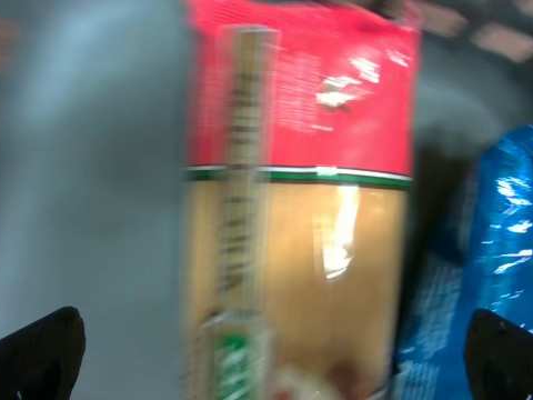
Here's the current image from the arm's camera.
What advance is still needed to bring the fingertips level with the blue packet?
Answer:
It's 24 millimeters.
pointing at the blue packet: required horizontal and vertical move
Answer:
Needs 74 millimeters to the right and 0 millimeters up to point at the blue packet.
